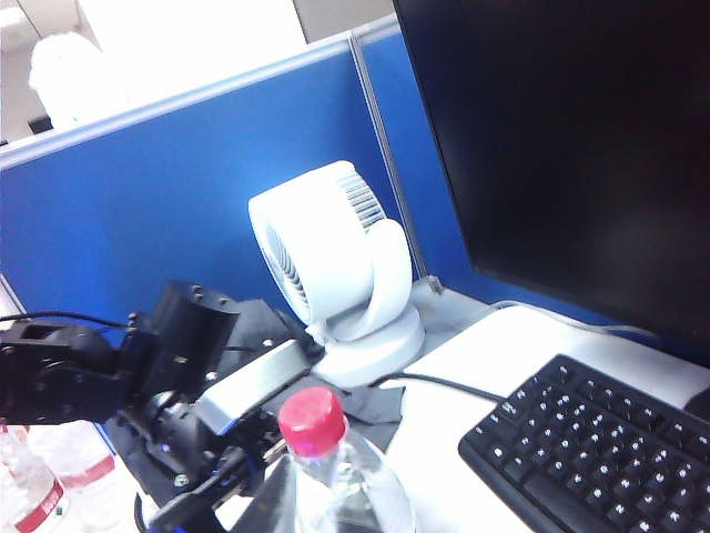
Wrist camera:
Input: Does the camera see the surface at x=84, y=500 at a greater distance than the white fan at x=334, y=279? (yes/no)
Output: yes
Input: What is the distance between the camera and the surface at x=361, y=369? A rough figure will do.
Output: The camera sees the surface at x=361, y=369 at a depth of 68 centimetres.
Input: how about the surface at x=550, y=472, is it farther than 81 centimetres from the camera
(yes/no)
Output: no
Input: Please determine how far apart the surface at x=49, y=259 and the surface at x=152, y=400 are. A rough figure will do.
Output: The surface at x=152, y=400 lies at a distance from the surface at x=49, y=259 of about 42 centimetres.
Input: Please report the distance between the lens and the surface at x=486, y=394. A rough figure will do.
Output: Relative to the camera, the surface at x=486, y=394 sits at a depth of 54 centimetres.
